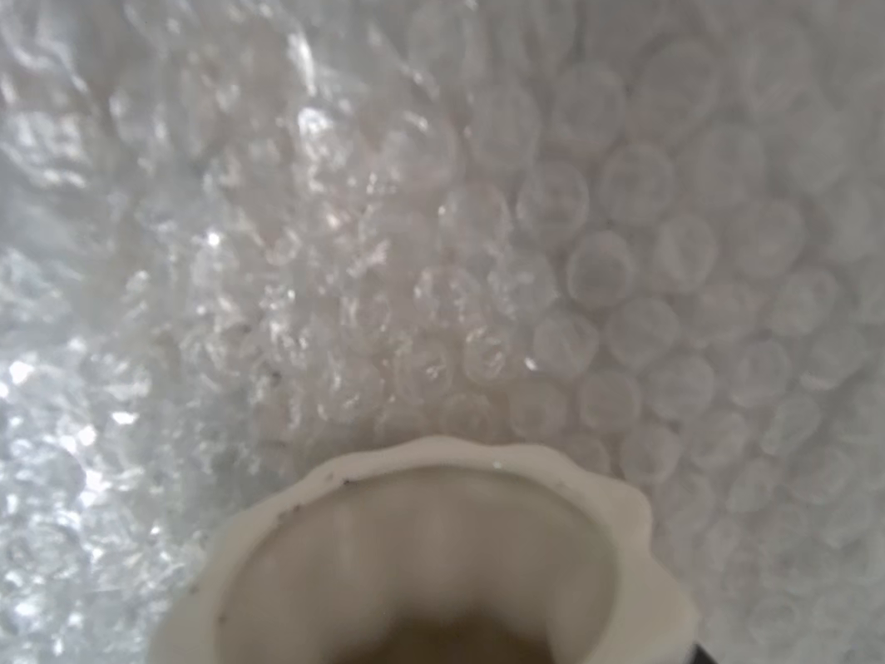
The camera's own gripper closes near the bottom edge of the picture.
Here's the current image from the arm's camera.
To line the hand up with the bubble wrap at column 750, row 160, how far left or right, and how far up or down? 3.9 cm right, 7.4 cm up
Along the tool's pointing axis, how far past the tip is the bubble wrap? 2.0 cm
